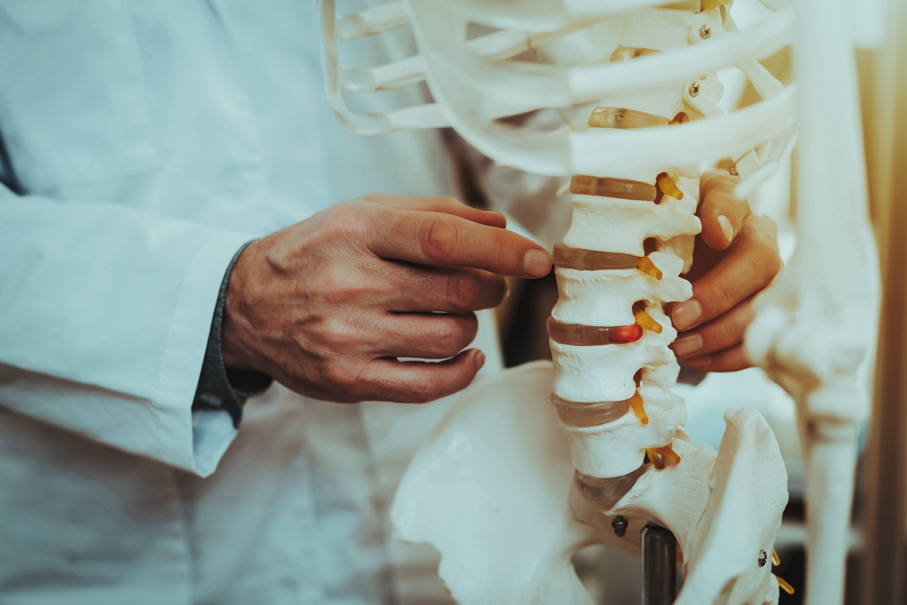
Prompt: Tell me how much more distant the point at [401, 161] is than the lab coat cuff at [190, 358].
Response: Around 19.0 centimetres.

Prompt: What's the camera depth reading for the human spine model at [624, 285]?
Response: Around 33.7 centimetres.

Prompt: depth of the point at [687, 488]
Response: Around 35.5 centimetres.

